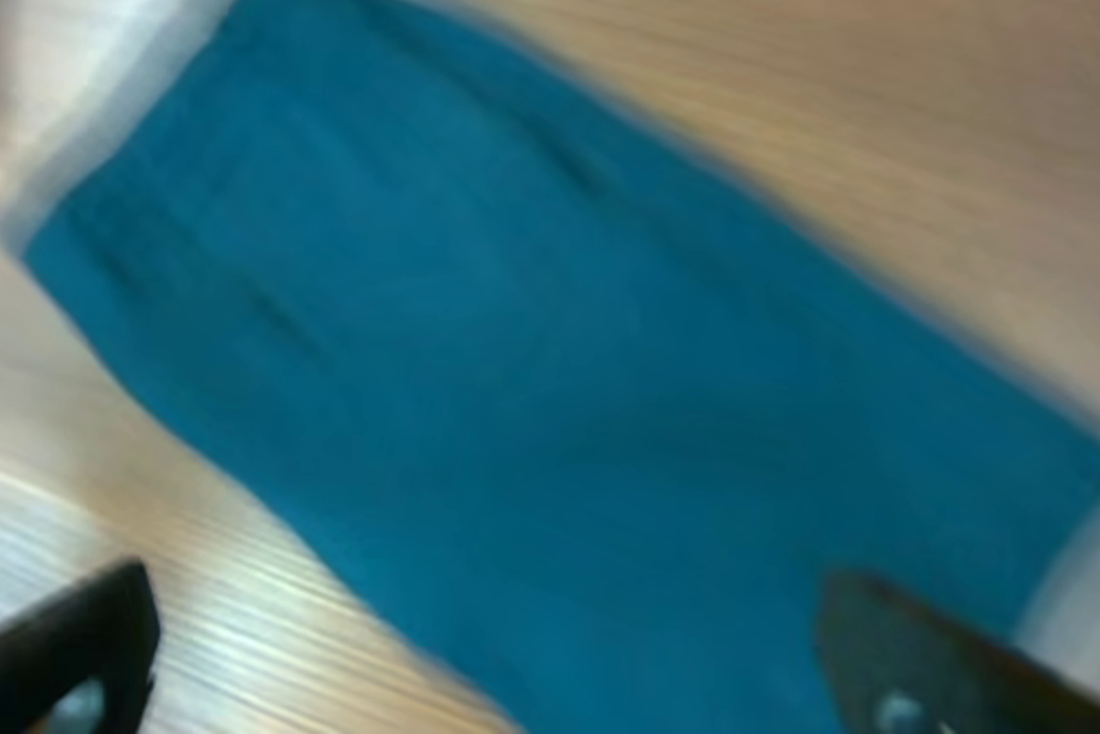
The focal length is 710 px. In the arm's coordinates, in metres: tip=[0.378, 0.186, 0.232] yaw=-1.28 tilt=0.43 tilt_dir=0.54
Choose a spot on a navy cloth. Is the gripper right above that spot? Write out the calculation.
Navy cloth: pixel (583, 413)
Going straight down, the gripper lands at: (562, 403)
Error right in the image ≈ 0.009 m
Error up in the image ≈ -0.004 m
Image right, in the arm's axes = (cos(yaw), sin(yaw)) = (cos(-1.28), sin(-1.28)) = (0.287, -0.958)
Image up, in the arm's axes = (-sin(yaw), cos(yaw)) = (0.958, 0.287)
Move = error right * image right + error up * image up = 0.009 * (0.287, -0.958) + (-0.004) * (0.958, 0.287) = (-0.001, -0.010) m
Goal = tip + move = (0.378, 0.186) + (-0.001, -0.010) = (0.377, 0.176) m
Distance to move = sqrt((-0.001)^2 + (-0.010)^2) = 0.010 m
Lined up (within 0.02 m)? 0.010 < 0.02, so yes
